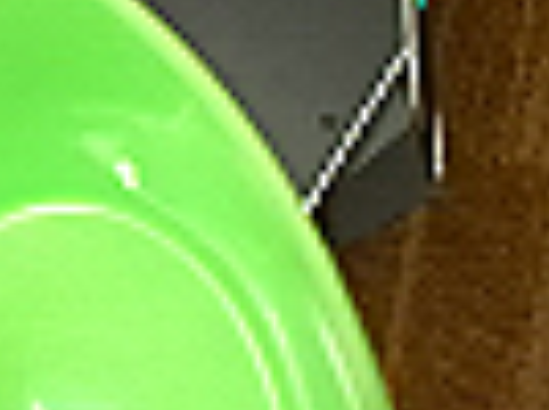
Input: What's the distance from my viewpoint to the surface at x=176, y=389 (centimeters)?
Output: Approximately 15.8cm.
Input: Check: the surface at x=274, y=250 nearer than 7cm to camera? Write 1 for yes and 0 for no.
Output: 0
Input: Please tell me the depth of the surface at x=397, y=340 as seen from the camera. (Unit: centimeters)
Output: Approximately 69.2cm.
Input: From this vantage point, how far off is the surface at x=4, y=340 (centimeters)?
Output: Approximately 17.4cm.
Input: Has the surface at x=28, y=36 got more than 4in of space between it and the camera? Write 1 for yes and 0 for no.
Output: 1
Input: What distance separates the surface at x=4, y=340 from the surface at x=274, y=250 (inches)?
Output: Approximately 3.3in.
